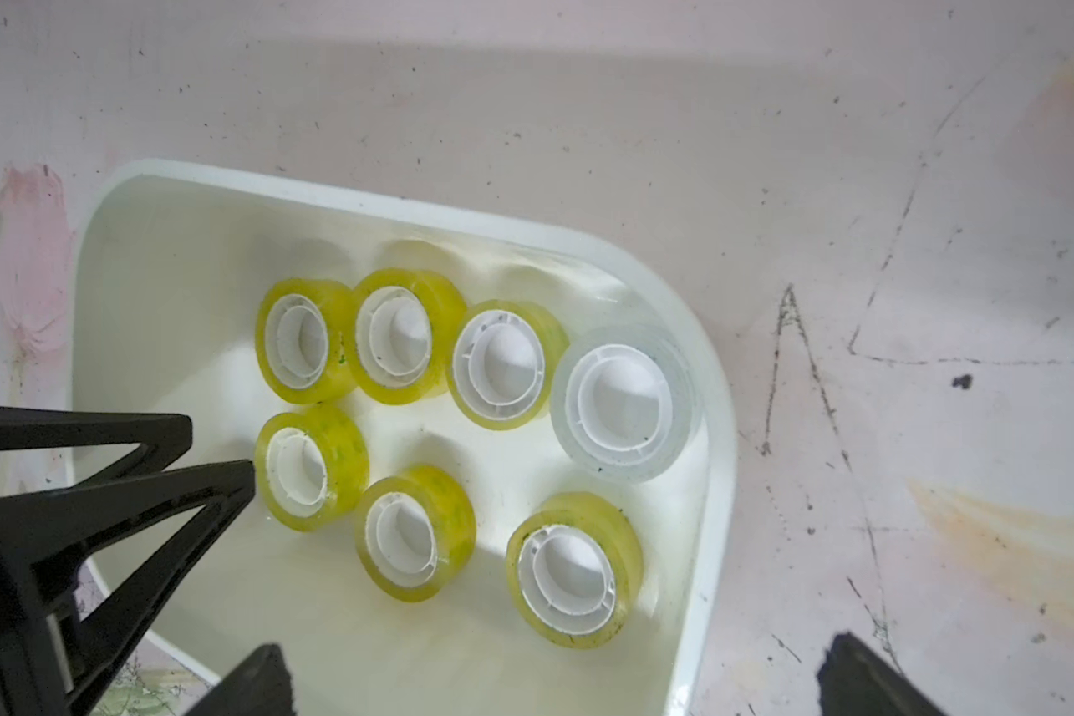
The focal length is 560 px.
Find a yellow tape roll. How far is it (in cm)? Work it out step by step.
Pixel: (577, 546)
Endpoints: (526, 621), (628, 520)
Size in the image = sqrt((628 - 526)^2 + (621 - 520)^2) = 144 px
Physical size ≈ 5.0 cm
Distance = focal length * physical size / size in the image = 560 * 5.0 / 144 = 19.4 cm
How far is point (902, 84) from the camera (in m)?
0.157
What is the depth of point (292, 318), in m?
0.235
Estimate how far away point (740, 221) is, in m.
0.176
